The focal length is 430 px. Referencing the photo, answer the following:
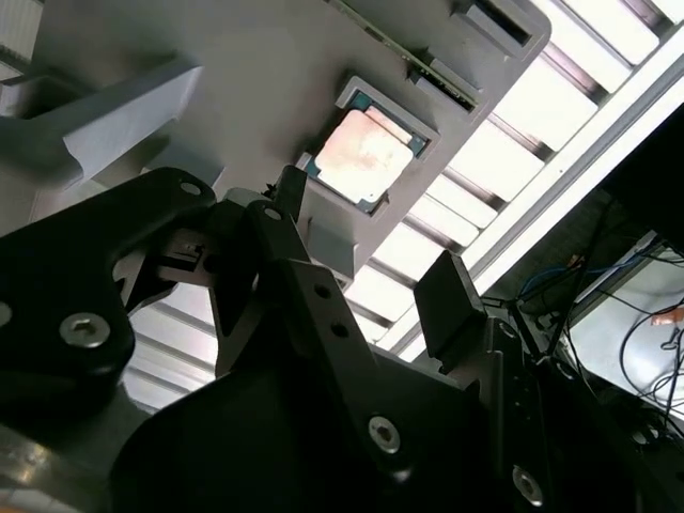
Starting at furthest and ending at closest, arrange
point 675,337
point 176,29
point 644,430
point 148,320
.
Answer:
point 644,430, point 675,337, point 148,320, point 176,29

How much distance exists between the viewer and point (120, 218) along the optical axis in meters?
0.085

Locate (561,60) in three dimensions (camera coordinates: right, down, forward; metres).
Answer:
(0.117, -0.103, 0.222)

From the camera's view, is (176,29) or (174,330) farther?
(174,330)

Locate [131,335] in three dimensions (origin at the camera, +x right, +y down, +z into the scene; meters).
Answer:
(-0.032, 0.012, 0.065)

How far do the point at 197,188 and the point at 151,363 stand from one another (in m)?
0.291

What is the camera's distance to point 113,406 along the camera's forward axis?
0.206 feet

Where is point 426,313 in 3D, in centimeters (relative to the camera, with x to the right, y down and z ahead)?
(2.9, 2.0, 14.2)

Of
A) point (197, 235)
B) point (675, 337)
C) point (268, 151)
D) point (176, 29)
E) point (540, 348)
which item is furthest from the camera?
point (675, 337)

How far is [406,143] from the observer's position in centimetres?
22.7

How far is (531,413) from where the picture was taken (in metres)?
0.084

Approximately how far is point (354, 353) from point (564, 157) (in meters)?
0.231

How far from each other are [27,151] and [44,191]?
1.1 cm

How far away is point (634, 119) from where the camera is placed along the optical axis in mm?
238

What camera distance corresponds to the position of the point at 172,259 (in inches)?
3.90

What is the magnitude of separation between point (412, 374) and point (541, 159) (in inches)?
8.41

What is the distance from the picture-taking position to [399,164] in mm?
231

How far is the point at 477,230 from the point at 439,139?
0.078m

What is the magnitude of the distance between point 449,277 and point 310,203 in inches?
5.39

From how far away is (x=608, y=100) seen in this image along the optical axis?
232 millimetres

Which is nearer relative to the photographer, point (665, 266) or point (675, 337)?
point (665, 266)

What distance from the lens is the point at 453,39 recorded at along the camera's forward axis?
211mm

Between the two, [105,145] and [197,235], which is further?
[105,145]
